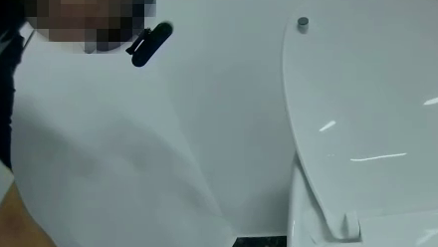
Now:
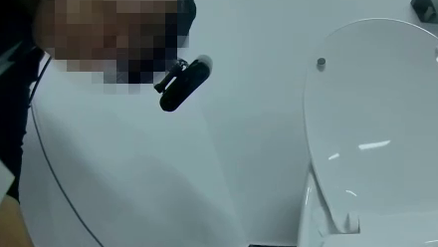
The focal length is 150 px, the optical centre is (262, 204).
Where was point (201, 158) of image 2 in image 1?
[172, 152]
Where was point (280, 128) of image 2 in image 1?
[257, 110]
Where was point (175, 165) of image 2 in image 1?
[144, 165]
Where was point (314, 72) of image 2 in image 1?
[294, 34]
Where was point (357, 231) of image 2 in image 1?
[358, 238]
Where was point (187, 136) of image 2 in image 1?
[154, 130]
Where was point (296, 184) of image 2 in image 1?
[280, 171]
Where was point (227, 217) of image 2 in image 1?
[209, 213]
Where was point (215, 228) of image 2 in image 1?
[198, 227]
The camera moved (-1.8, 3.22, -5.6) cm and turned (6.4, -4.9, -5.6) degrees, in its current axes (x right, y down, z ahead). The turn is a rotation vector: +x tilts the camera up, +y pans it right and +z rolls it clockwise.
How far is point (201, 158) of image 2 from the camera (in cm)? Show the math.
In image 1: (172, 152)
Lens distortion: too large to triangulate
Depth by eye ≈ 66.5 cm
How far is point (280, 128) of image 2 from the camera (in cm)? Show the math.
In image 1: (257, 110)
Lens distortion: too large to triangulate
Depth by eye ≈ 57.0 cm
